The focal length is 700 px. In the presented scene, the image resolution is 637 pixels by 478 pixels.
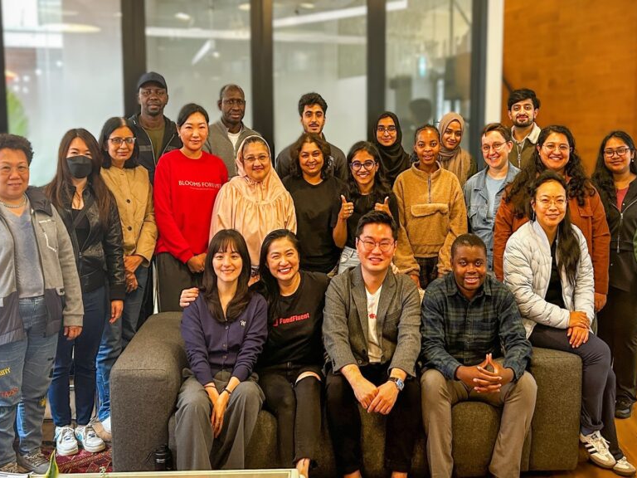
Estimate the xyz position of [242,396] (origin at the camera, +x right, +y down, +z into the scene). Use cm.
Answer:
(-31, 64, 283)

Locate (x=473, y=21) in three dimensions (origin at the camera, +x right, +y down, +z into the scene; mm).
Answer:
(1199, -1688, 5340)

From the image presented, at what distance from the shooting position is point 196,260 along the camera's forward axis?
11.5 feet

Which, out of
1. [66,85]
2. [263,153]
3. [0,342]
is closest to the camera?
[0,342]

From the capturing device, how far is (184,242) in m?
3.50

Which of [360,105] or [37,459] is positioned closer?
[37,459]

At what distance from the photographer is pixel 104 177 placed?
134 inches

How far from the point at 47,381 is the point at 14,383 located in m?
0.17

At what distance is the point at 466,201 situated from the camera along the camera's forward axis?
12.2 ft

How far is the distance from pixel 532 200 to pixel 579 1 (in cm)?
361

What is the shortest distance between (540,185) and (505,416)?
1025 millimetres

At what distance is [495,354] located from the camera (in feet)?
10.0

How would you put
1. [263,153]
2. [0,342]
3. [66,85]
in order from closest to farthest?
1. [0,342]
2. [263,153]
3. [66,85]

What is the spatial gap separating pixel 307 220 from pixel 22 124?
2478 mm

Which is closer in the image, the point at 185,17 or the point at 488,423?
the point at 488,423

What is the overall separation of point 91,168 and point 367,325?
145cm

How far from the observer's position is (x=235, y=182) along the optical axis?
3468 millimetres

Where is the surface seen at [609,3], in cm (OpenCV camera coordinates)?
(237, -192, 557)

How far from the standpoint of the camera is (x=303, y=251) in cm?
358

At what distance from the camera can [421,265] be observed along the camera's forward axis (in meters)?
3.61

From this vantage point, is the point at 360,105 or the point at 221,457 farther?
the point at 360,105

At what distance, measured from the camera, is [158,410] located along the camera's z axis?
279 centimetres

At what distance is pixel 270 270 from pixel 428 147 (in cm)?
110
